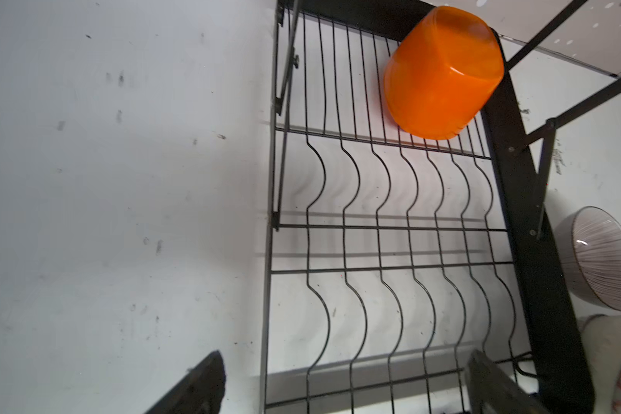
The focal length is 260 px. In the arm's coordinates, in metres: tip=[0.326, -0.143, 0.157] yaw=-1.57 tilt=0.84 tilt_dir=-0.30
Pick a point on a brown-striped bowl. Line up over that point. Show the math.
Brown-striped bowl: pixel (600, 262)
Going straight down, the gripper lands at: (289, 331)
Error right in the image ~ 0.396 m
Error up in the image ~ 0.070 m
Image right, in the arm's axes = (cos(yaw), sin(yaw)) = (cos(-1.57), sin(-1.57)) = (0.001, -1.000)
Image up, in the arm's axes = (-sin(yaw), cos(yaw)) = (1.000, 0.001)
Move = error right * image right + error up * image up = 0.396 * (0.001, -1.000) + 0.070 * (1.000, 0.001) = (0.070, -0.396) m
New position = tip + move = (0.326, -0.143) + (0.070, -0.396) = (0.396, -0.539) m
Length of the move = sqrt(0.070**2 + (-0.396)**2) = 0.402 m
Already lined up (within 0.02 m)? 0.402 >= 0.02, so no
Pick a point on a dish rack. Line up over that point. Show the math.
Dish rack: pixel (410, 243)
Going straight down, the gripper lands at: (289, 331)
Error right in the image ~ 0.121 m
Error up in the image ~ 0.079 m
Image right, in the arm's axes = (cos(yaw), sin(yaw)) = (cos(-1.57), sin(-1.57)) = (0.001, -1.000)
Image up, in the arm's axes = (-sin(yaw), cos(yaw)) = (1.000, 0.001)
Move = error right * image right + error up * image up = 0.121 * (0.001, -1.000) + 0.079 * (1.000, 0.001) = (0.079, -0.121) m
New position = tip + move = (0.326, -0.143) + (0.079, -0.121) = (0.405, -0.264) m
Length of the move = sqrt(0.079**2 + (-0.121)**2) = 0.145 m
Already lined up (within 0.02 m)? 0.145 >= 0.02, so no
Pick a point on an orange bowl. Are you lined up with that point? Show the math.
Orange bowl: pixel (443, 73)
Going straight down, the gripper lands at: (289, 331)
Error right in the image ~ 0.117 m
Error up in the image ~ 0.211 m
Image right, in the arm's axes = (cos(yaw), sin(yaw)) = (cos(-1.57), sin(-1.57)) = (0.001, -1.000)
Image up, in the arm's axes = (-sin(yaw), cos(yaw)) = (1.000, 0.001)
Move = error right * image right + error up * image up = 0.117 * (0.001, -1.000) + 0.211 * (1.000, 0.001) = (0.211, -0.117) m
New position = tip + move = (0.326, -0.143) + (0.211, -0.117) = (0.537, -0.260) m
Length of the move = sqrt(0.211**2 + (-0.117)**2) = 0.241 m
Lined up (within 0.02 m)? 0.241 >= 0.02, so no
